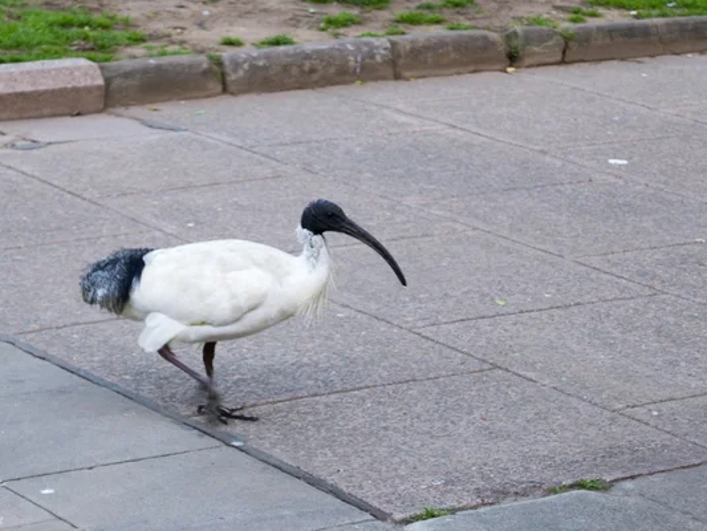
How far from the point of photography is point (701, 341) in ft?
38.2

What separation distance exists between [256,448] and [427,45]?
453 inches

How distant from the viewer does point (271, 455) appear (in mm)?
9296

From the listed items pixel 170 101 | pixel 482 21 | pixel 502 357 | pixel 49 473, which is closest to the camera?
pixel 49 473

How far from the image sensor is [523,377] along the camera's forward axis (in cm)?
1079

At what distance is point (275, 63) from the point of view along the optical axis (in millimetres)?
19421

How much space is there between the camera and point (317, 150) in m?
16.8

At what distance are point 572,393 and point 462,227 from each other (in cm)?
389

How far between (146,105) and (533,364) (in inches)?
318

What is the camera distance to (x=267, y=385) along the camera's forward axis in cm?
1054

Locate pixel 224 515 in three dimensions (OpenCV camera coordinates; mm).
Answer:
(-437, 850, 8325)

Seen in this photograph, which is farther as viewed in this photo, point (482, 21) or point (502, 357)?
point (482, 21)

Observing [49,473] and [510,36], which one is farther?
[510,36]

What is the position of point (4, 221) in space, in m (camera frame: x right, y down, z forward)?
(-1.97, -0.25, 13.87)

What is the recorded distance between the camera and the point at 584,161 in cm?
1692

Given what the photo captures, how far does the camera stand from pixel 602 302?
1250cm

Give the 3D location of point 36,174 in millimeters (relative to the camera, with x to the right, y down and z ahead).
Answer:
(-1991, -571, 15382)

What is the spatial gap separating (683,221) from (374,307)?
130 inches

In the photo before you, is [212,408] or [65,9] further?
[65,9]

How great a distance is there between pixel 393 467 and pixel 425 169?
7236mm

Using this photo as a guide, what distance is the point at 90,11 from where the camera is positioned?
21.2 m

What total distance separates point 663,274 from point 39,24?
812 centimetres

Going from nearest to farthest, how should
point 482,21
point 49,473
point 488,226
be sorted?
point 49,473, point 488,226, point 482,21
